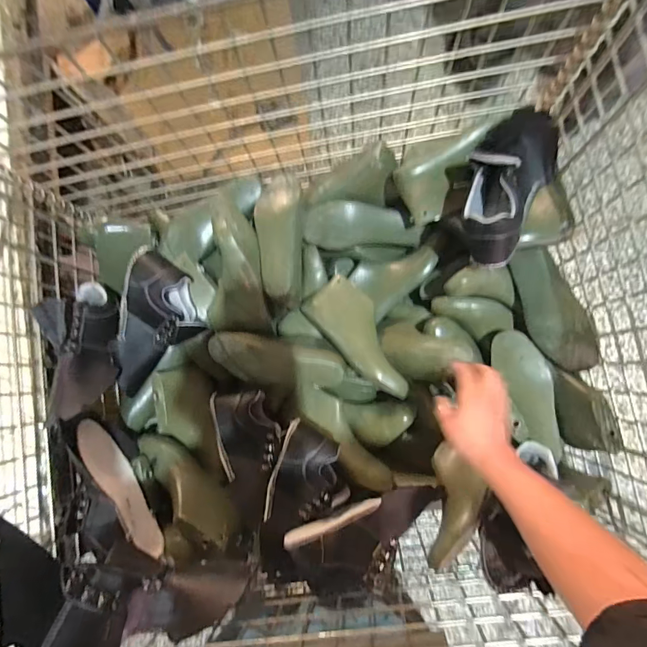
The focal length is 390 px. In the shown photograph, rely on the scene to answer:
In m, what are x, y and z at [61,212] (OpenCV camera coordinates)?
(-0.532, -0.225, 0.805)

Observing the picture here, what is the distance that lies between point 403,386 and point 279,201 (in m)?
0.432

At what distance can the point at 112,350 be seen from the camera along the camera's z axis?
733mm

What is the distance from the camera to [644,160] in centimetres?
52.1

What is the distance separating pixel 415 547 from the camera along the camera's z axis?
0.768m

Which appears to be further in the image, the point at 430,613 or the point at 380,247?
the point at 380,247

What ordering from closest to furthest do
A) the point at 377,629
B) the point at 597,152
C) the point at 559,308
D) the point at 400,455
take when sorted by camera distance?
1. the point at 377,629
2. the point at 597,152
3. the point at 559,308
4. the point at 400,455

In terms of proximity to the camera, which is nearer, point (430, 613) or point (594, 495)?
point (430, 613)

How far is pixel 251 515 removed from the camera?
0.714 metres

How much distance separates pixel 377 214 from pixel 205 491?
64.2 centimetres

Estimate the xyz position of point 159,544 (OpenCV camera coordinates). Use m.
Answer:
(-0.287, 0.387, 0.671)

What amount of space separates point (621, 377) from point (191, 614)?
2.586ft

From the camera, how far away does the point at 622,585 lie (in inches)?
13.04

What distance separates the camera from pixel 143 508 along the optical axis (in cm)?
68.1

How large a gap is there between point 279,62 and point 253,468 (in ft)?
2.178

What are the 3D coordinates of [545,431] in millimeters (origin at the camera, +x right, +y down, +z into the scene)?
(408, 199, 708)

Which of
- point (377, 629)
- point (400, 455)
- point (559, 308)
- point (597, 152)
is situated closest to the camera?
point (377, 629)

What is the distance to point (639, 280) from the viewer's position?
0.569 metres

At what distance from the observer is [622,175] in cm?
56.8

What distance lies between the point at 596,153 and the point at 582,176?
0.154 feet

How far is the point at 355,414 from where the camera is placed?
80.7 cm

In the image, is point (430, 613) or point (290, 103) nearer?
point (430, 613)

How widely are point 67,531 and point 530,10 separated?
3.461ft
